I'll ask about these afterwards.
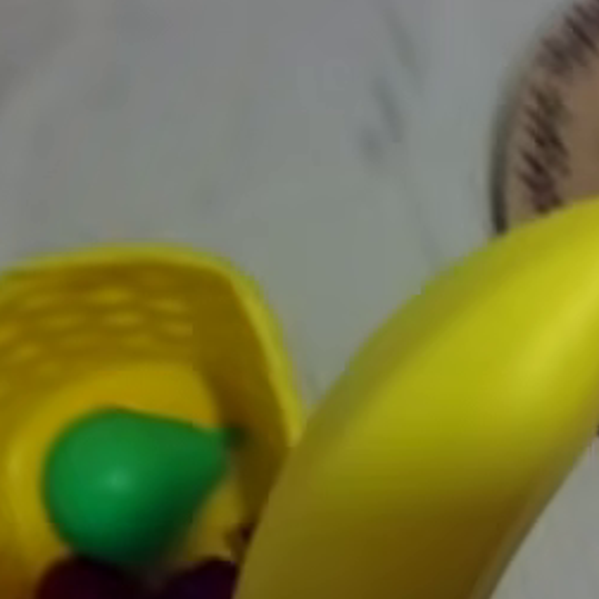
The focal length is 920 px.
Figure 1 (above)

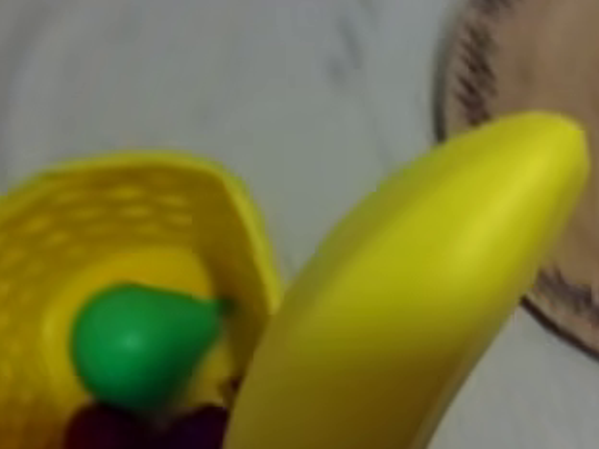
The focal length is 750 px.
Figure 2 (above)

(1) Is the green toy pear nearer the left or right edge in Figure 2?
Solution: left
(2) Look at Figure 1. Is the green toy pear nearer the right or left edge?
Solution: left
